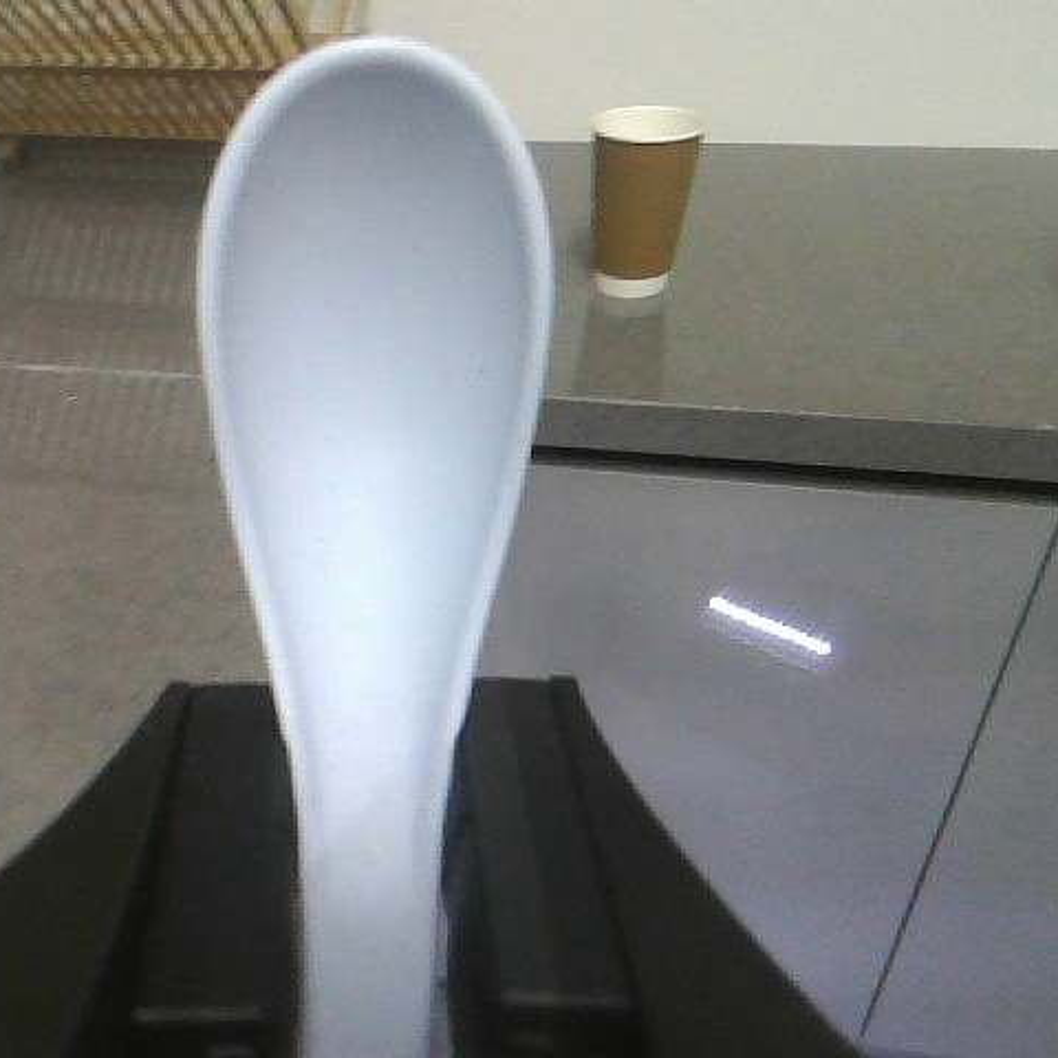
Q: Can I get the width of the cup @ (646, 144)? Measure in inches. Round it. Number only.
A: 3
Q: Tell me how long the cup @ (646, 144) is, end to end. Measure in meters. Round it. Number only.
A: 0.15
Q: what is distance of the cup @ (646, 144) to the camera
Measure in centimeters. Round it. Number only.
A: 80
